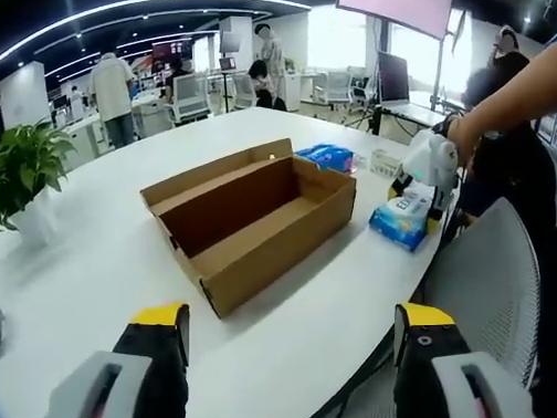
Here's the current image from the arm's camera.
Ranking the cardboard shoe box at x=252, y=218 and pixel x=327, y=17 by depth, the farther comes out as pixel x=327, y=17.
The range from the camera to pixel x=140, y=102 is 101.0 inches.
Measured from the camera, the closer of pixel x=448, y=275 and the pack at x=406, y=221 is pixel x=448, y=275.
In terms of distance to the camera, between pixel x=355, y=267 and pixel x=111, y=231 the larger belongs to pixel x=111, y=231.
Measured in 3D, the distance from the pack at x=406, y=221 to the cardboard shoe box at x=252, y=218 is 10.9 inches.
